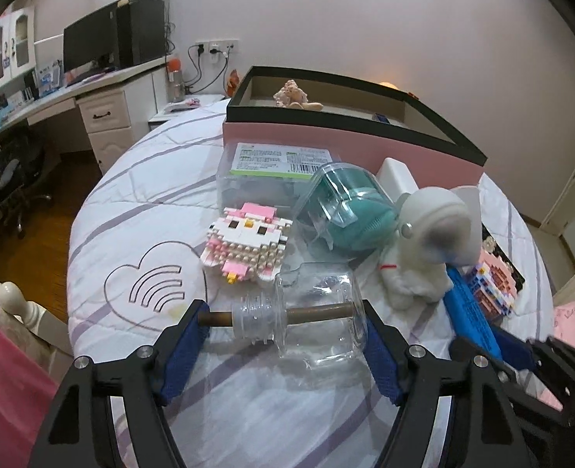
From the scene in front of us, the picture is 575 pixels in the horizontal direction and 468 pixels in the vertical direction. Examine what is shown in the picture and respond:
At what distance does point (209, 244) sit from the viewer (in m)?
0.12

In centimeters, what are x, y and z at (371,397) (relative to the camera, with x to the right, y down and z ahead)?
(4.2, 7.9, 9.1)

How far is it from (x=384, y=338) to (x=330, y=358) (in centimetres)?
3.2

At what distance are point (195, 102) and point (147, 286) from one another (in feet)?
3.90

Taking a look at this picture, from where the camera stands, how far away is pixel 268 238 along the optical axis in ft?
0.40

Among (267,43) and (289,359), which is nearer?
(289,359)

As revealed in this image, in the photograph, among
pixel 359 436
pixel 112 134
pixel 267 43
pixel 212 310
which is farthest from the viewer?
pixel 267 43

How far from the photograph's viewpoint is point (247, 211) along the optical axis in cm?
14.2

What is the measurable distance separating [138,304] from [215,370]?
57 millimetres

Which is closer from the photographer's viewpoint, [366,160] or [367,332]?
[367,332]

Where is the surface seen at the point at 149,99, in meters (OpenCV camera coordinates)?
(-0.672, -0.673, 0.903)

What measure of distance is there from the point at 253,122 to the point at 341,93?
0.872 feet

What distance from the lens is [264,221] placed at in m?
0.14

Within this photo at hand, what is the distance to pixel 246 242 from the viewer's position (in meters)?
0.12

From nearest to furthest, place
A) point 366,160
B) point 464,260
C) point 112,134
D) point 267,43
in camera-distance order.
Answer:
point 464,260, point 366,160, point 112,134, point 267,43

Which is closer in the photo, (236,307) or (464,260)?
(236,307)

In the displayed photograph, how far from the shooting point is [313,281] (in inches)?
4.52

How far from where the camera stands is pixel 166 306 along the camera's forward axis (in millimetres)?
111

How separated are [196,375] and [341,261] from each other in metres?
0.10

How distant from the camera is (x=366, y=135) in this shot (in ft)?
0.60

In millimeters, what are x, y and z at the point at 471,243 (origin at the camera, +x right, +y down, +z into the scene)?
(128, 6, 131)

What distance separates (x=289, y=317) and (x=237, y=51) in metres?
1.41

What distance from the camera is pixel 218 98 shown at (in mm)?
1147
